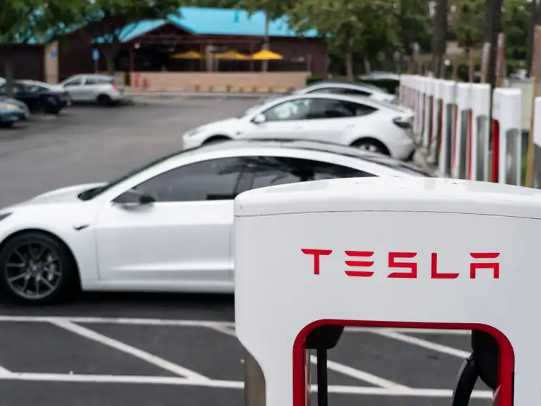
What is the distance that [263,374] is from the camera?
256 cm

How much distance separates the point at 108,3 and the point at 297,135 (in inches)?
1119

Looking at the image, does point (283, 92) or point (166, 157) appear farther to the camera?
point (283, 92)

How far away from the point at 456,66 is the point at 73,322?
1371 inches

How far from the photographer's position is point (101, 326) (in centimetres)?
749

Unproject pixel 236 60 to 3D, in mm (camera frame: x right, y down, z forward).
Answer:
(-2387, -9904, 63326)

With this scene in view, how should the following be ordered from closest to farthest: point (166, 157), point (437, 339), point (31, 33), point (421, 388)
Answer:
1. point (421, 388)
2. point (437, 339)
3. point (166, 157)
4. point (31, 33)

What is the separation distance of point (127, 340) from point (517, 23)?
52954mm

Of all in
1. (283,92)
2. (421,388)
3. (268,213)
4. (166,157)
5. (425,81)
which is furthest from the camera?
(283,92)

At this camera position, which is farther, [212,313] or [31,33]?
[31,33]

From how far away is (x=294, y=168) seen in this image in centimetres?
785

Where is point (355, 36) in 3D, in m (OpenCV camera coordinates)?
(3.99, -7.79, 42.45)

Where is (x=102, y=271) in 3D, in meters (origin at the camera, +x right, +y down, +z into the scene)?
(-1.45, 0.59, 7.87)

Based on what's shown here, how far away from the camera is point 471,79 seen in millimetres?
16292

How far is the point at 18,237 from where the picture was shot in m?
7.93

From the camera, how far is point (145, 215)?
7809 millimetres

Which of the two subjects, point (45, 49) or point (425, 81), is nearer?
point (425, 81)

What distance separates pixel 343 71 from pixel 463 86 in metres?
55.5

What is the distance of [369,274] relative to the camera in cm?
238

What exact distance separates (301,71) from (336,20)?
2350 cm

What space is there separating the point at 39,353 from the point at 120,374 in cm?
81

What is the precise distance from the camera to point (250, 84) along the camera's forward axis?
2369 inches

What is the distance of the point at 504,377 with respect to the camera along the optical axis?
248 cm
